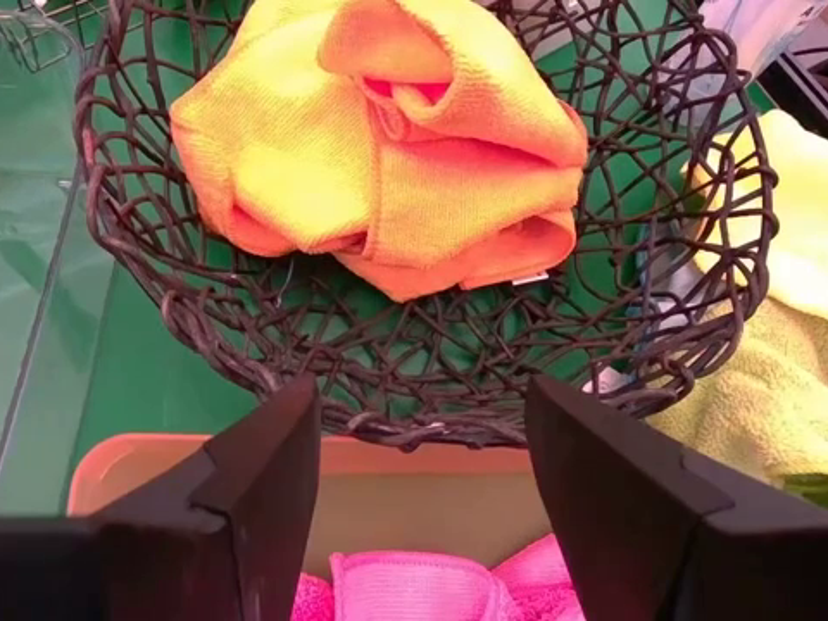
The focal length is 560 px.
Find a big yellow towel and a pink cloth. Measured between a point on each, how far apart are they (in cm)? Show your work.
Big yellow towel: at (382, 140), depth: about 25.4 cm
Pink cloth: at (394, 585), depth: about 24.7 cm
Offset across the image: about 20.0 cm
Depth offset = 25.4 - 24.7 = 0.7 cm
Distance = sqrt(offset across the image^2 + depth offset^2) = sqrt(20.0^2 + 0.7^2) = 20.0 cm
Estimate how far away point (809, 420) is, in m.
0.240
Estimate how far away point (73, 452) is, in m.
0.277
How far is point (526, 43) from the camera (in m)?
0.355
